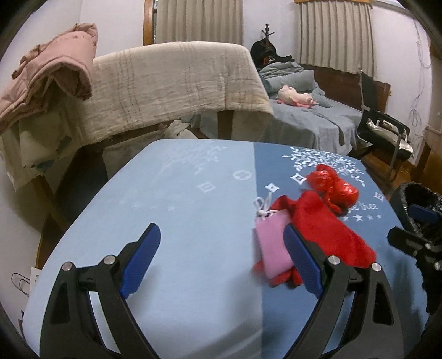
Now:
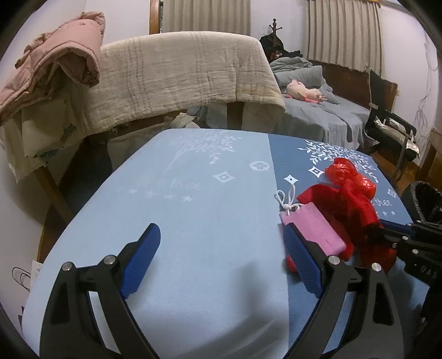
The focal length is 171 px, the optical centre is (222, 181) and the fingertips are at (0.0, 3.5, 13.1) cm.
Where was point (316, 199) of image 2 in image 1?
[292, 206]
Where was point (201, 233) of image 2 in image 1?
[183, 240]
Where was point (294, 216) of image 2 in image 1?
[267, 223]
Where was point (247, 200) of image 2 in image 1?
[227, 209]
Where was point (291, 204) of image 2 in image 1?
[267, 210]
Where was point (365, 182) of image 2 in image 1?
[347, 187]
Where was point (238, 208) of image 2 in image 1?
[217, 216]
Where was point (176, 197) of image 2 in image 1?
[161, 207]
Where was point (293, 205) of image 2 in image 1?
[268, 212]
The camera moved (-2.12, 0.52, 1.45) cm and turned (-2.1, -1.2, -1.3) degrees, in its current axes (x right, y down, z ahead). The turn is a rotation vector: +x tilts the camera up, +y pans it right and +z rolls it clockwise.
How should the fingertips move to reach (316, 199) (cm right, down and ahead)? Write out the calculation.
In image 1: (292, 206)
Lens distortion: too large to triangulate
Depth ≈ 17.5 cm
Right of the camera ≈ 10.9 cm
Down from the camera ≈ 2.1 cm
Offset = (right, down, depth) − fingertips = (10.9, 2.1, 17.5) − (0.0, 3.5, 13.1) = (10.9, -1.4, 4.4) cm
If I closed now, would that point be between the fingertips? no
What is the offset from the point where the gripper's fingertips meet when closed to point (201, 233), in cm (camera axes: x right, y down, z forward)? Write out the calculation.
In image 1: (183, 240)
Lens distortion: too large to triangulate
Depth ≈ 17.3 cm
Right of the camera ≈ -2.2 cm
Down from the camera ≈ 5.5 cm
Offset = (right, down, depth) − fingertips = (-2.2, 5.5, 17.3) − (0.0, 3.5, 13.1) = (-2.2, 2.0, 4.2) cm
If I closed now, would that point be between the fingertips? no
